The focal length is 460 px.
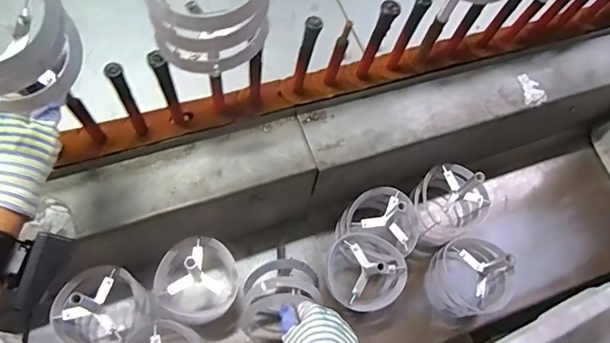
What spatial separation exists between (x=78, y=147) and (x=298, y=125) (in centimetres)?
29.4

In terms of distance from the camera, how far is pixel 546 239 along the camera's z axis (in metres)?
0.869

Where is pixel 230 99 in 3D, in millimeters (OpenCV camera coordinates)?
(-105, -101, 641)

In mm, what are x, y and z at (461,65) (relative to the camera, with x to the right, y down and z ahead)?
(249, -168, 733)

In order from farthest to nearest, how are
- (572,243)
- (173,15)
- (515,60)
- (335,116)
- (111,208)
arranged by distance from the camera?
1. (572,243)
2. (515,60)
3. (335,116)
4. (111,208)
5. (173,15)

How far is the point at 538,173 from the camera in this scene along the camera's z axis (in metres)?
0.920

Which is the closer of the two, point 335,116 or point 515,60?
point 335,116

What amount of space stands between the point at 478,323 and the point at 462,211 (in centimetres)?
19.5

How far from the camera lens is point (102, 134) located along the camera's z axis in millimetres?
584

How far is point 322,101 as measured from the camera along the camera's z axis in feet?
2.178

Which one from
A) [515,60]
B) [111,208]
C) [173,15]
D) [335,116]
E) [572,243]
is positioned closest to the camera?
[173,15]

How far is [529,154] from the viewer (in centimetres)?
90.7

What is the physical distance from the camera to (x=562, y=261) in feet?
2.787

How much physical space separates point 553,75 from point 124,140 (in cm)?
68.4

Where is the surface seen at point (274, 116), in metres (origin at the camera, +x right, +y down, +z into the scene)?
(-0.044, -0.079, 0.659)

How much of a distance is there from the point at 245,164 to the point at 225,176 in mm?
32

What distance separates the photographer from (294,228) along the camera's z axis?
2.568 feet

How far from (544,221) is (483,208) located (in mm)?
194

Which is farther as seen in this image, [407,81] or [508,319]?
[508,319]

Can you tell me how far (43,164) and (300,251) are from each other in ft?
1.479

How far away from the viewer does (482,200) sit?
30.33 inches

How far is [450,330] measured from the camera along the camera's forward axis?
766 mm

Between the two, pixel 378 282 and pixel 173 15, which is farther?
pixel 378 282
